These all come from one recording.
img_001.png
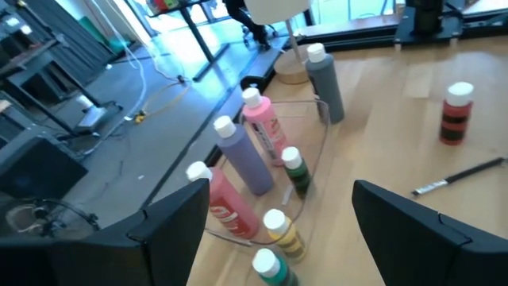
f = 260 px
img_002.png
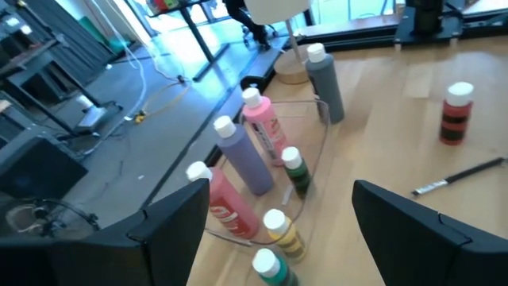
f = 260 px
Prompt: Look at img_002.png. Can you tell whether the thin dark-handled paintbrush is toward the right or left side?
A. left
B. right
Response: B.

